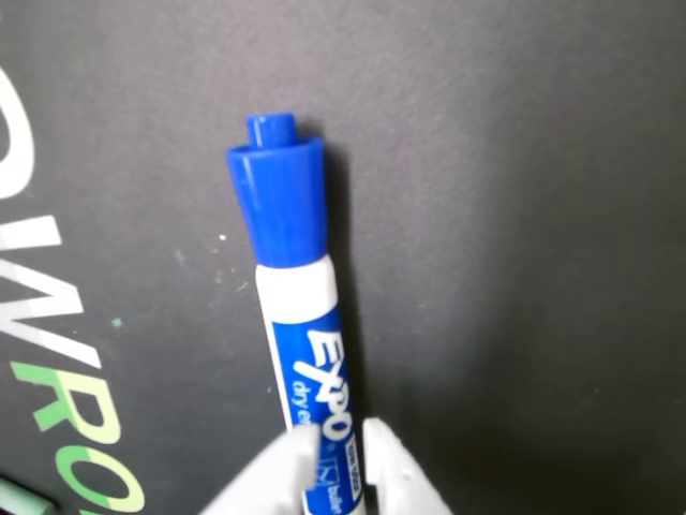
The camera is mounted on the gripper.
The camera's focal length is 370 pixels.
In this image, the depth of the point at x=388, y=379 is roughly 97 mm.
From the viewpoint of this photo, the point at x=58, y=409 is 125 mm away.
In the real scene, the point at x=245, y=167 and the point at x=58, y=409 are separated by 121 mm, point to point.
